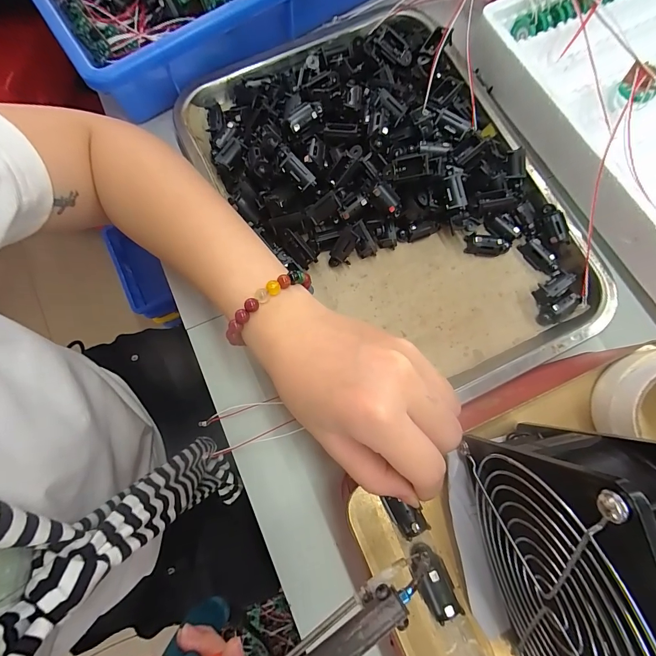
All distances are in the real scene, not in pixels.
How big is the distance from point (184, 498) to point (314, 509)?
0.367 ft

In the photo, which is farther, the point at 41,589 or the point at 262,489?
the point at 262,489

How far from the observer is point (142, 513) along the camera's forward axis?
0.805 feet

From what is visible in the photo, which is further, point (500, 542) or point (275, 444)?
point (275, 444)

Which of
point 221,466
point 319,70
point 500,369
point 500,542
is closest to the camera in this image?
point 500,542

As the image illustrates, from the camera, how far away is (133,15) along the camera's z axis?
30.1 cm

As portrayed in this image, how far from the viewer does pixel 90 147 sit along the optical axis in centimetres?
22.3

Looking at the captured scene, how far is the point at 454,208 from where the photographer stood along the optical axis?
271 millimetres

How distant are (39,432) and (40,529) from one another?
0.175 ft

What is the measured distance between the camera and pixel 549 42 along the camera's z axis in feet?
1.035

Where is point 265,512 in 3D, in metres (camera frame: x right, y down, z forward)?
(-0.048, 0.141, 0.264)

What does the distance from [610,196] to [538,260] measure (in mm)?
67

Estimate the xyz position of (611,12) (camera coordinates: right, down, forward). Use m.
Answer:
(0.257, -0.286, 0.316)

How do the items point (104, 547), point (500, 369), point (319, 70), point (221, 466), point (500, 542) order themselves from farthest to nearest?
1. point (221, 466)
2. point (319, 70)
3. point (500, 369)
4. point (104, 547)
5. point (500, 542)

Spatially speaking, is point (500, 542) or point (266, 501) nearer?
point (500, 542)

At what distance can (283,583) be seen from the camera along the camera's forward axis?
24.7 centimetres

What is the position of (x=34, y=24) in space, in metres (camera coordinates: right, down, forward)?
(-0.582, -0.601, 0.688)

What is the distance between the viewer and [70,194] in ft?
0.724

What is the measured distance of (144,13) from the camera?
0.307 meters

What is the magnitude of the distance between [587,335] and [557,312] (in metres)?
0.027

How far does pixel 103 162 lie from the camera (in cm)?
22.1

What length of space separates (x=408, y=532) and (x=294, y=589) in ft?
0.346

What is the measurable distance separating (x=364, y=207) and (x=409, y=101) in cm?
10.6
